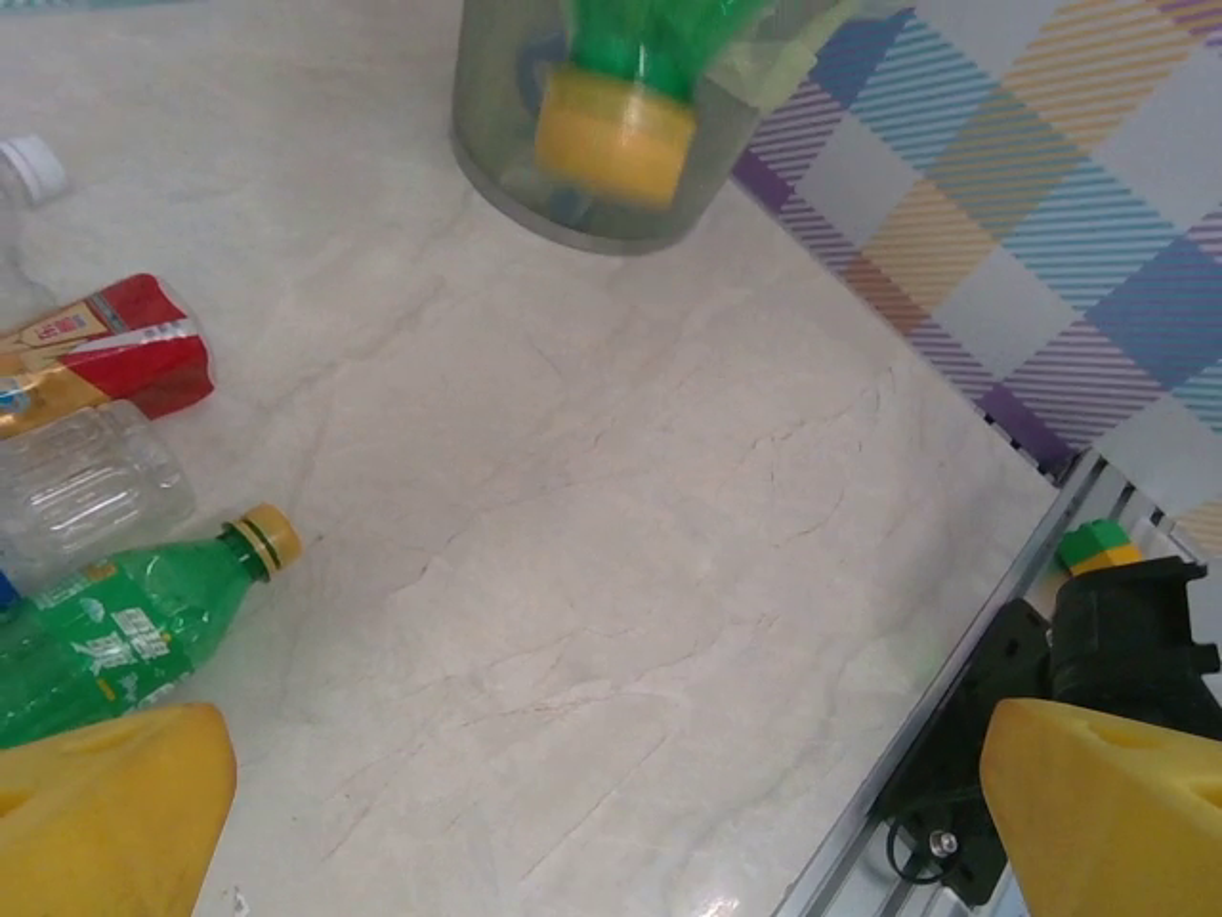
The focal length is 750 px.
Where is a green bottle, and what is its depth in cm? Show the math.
Pixel: (100, 644)
Edges: (115, 554), (167, 690)
Apparent size = sqrt((167 - 115)^2 + (690 - 554)^2) = 146 px
Real size: about 5.6 cm
Distance from the camera = focal length * real size / apparent size = 750 * 5.6 / 146 = 28.8 cm
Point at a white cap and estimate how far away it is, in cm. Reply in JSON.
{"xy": [41, 170], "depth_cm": 38.6}
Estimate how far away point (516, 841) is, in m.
0.333
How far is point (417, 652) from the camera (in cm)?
36.2
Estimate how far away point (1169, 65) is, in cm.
49.9
